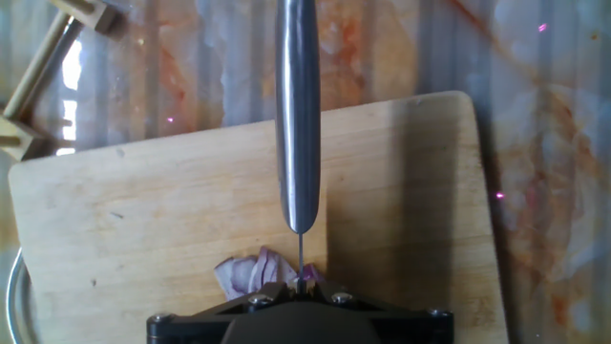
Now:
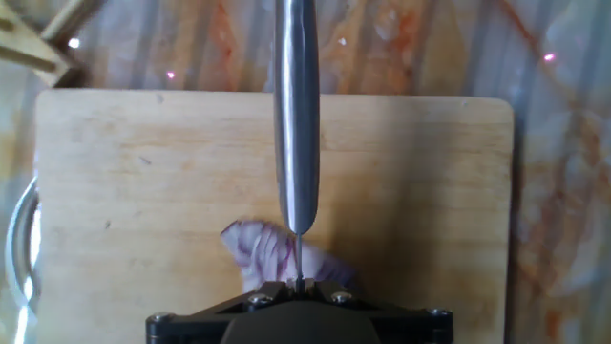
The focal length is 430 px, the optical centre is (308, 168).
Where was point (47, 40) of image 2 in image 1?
[9, 117]
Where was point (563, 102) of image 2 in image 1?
[526, 80]
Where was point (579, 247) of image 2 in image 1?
[572, 227]
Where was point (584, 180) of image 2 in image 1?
[564, 156]
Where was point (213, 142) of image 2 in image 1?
[179, 185]
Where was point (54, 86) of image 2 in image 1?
[22, 159]
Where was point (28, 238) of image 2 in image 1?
[25, 308]
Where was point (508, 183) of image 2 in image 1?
[481, 174]
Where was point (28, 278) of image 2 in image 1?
out of view
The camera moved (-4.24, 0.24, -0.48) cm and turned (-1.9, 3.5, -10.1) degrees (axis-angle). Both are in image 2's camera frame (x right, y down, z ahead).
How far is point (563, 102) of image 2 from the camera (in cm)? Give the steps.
Same point in image 1: (526, 80)
Lens distortion: small
With the camera's turn undone = (526, 80) rotated by (1.9, -3.5, 10.1) degrees = (508, 104)
Parallax in x = 508 - 563 = -55 px
Pixels from centre = 508 - 308 = 200 px
Depth = (focal length * move right - pixels from centre * move ahead) / parallax = (430 * (-4.24) - 200 * (-0.48)) / (-55) = (-1823.2 - (-96)) / (-55) = -1727.2 / (-55) = 31.4 cm
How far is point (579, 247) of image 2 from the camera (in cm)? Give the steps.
Same point in image 1: (572, 227)
Lens distortion: small
With the camera's turn undone = (572, 227) rotated by (1.9, -3.5, 10.1) degrees = (523, 252)
Parallax in x = 523 - 579 = -56 px
Pixels from centre = 523 - 308 = 215 px
Depth = (focal length * move right - pixels from centre * move ahead) / parallax = (430 * (-4.24) - 215 * (-0.48)) / (-56) = (-1823.2 - (-103.2)) / (-56) = -1720 / (-56) = 30.7 cm
